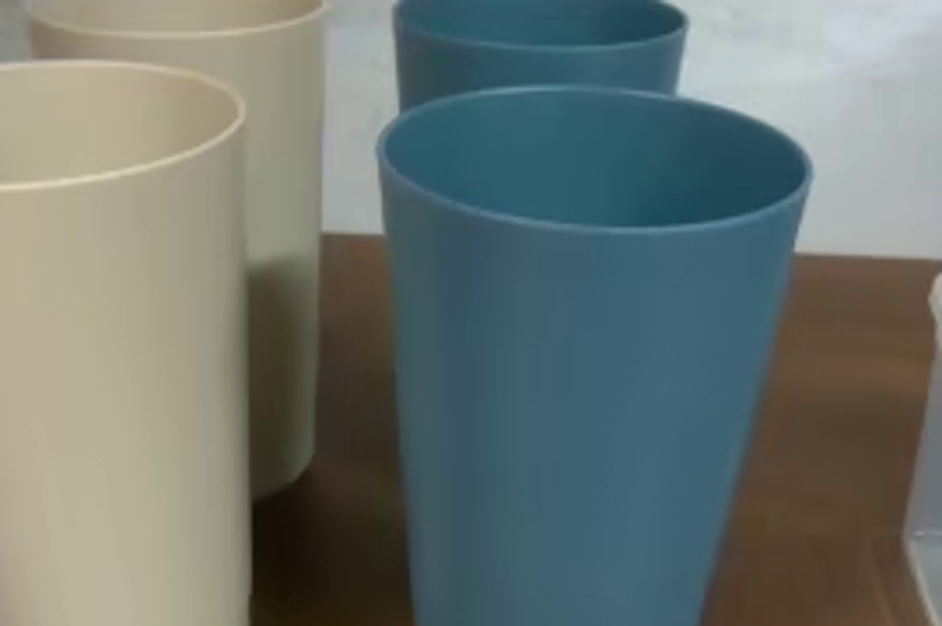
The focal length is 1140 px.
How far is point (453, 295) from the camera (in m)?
0.22
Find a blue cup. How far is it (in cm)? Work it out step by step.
Position in the image: (562, 536)
Edges: (404, 457), (747, 433)
Span in pixels = √((747 − 404)² + (457 − 433)²) = 344 px
True span ≈ 7.4 cm
Distance from the camera = focal length × true span / span in pixels = 1140 × 7.4 / 344 = 24.5 cm
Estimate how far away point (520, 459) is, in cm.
23.3
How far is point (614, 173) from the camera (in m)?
0.28
